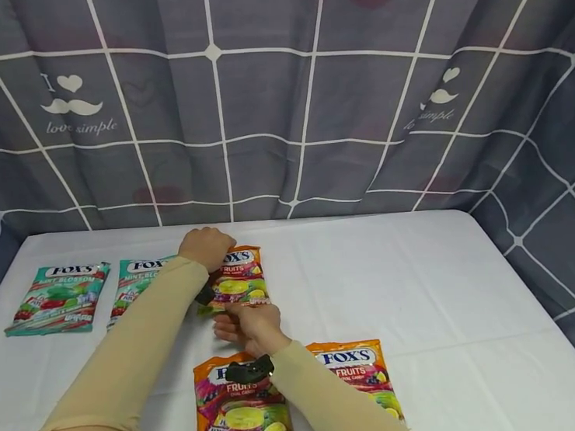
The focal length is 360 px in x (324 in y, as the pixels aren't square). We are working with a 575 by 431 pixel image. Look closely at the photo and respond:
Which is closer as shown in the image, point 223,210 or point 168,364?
point 168,364

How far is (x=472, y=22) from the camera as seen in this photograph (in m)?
0.54

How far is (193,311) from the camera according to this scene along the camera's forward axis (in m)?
0.62

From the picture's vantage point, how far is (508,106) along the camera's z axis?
2.196 ft

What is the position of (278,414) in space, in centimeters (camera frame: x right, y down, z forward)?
(-1.3, 30.9, 49.5)

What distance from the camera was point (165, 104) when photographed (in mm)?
560

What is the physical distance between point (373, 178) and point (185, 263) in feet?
1.40

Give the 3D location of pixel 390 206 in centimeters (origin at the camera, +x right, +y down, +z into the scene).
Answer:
(23.8, -2.3, 84.1)

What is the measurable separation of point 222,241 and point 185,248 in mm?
71

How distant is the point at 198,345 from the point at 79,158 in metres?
0.42

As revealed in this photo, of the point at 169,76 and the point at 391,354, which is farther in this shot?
the point at 391,354

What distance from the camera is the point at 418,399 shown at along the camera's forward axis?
0.54 m

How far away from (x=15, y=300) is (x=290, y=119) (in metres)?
0.60

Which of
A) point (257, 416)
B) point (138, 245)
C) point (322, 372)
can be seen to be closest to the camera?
point (322, 372)

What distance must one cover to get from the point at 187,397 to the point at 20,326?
1.011 ft

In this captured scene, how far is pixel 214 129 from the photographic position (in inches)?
23.96

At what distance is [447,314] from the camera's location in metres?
0.66

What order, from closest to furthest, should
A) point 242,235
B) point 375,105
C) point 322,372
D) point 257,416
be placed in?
point 322,372 < point 257,416 < point 375,105 < point 242,235

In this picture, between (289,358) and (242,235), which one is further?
(242,235)

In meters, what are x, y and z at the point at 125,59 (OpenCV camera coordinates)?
(-0.234, -0.249, 0.512)

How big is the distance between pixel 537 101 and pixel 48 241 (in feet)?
3.27

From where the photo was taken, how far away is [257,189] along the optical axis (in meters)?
0.75

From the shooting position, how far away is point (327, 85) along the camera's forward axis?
57.2 cm
